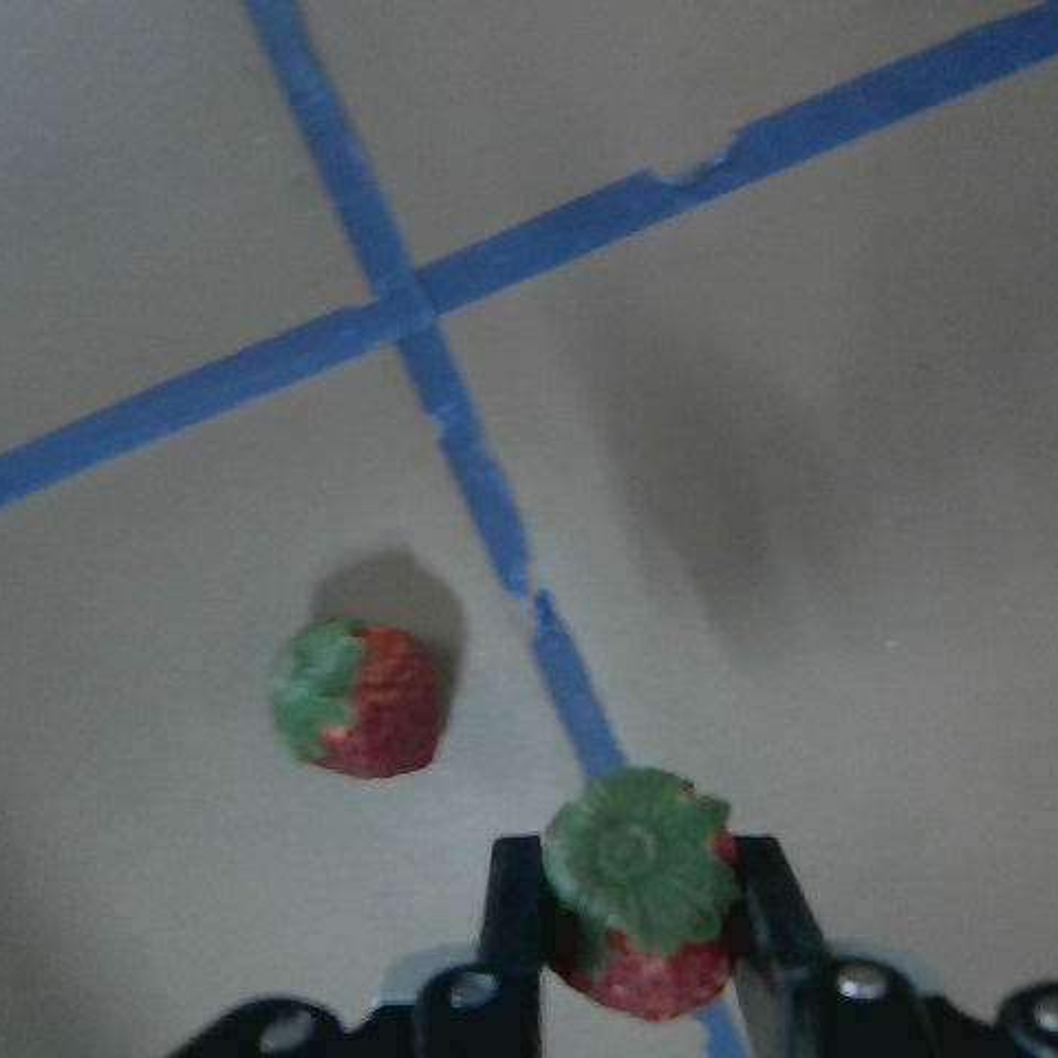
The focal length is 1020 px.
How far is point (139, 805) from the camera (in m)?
0.23
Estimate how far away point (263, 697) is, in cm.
22.3
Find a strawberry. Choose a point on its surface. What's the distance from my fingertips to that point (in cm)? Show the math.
Where the fingertips would meet: at (636, 901), depth ≈ 16.0 cm
Strawberry: at (358, 699), depth ≈ 19.0 cm
Ahead = object depth - fingertip depth = 19.0 - 16.0 = 3.0 cm
Right of the fingertips ≈ -4.9 cm
Down from the fingertips ≈ -2.7 cm
Distance = sqrt(ahead^2 + right^2 + down^2) = sqrt(3.0^2 + (-4.9)^2 + (-2.7)^2) = 6.3 cm
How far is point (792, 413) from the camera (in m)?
0.20
